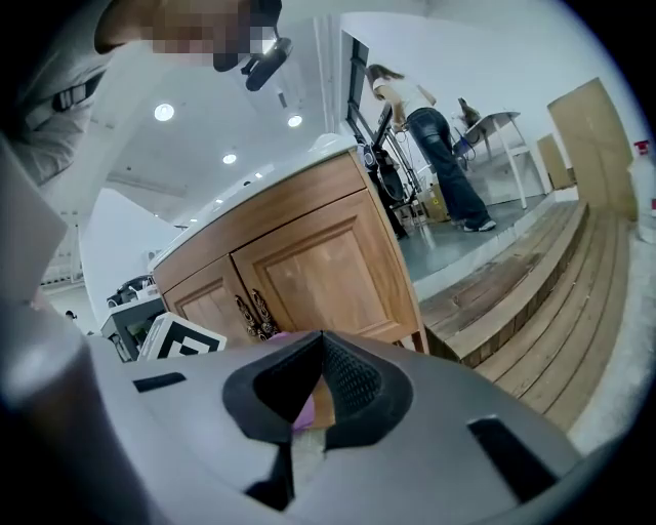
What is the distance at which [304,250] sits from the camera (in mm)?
266

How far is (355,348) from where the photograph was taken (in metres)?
0.08

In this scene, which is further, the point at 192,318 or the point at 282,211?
the point at 192,318

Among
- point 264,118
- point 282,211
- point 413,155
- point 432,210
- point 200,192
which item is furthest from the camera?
point 200,192

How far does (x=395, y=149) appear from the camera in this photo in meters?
3.35

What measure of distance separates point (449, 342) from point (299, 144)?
711.7 centimetres

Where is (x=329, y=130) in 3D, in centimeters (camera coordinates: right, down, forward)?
(16.2, -498.5, 509.7)

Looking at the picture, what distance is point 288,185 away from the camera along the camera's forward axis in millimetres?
250

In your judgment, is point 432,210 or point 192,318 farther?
point 432,210

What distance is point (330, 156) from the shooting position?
23.7 centimetres

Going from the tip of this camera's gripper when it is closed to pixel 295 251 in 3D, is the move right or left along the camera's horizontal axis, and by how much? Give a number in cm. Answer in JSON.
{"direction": "left", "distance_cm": 4.5}

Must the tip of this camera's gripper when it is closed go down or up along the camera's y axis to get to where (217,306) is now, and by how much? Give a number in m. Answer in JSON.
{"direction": "down", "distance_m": 0.052}

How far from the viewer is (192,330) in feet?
0.38

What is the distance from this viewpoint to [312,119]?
14.917 feet

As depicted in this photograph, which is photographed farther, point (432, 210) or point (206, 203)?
point (206, 203)

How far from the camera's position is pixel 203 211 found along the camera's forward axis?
5287mm

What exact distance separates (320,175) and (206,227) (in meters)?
0.25

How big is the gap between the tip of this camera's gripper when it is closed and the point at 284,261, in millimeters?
182

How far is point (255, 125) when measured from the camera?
385.1cm

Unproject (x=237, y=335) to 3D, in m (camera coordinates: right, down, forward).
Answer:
(-0.191, 0.171, 0.288)

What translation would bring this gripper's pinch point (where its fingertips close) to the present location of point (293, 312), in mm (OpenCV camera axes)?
(-53, 51, 173)

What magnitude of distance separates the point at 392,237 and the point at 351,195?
98 mm

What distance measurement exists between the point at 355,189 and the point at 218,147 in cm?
618.1

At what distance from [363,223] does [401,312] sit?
0.17 m

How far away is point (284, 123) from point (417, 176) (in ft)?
15.32

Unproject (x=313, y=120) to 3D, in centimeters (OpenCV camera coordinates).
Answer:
(-45.4, -505.4, 460.6)

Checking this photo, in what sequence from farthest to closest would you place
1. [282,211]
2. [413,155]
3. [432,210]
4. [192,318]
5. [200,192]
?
[200,192]
[413,155]
[432,210]
[192,318]
[282,211]
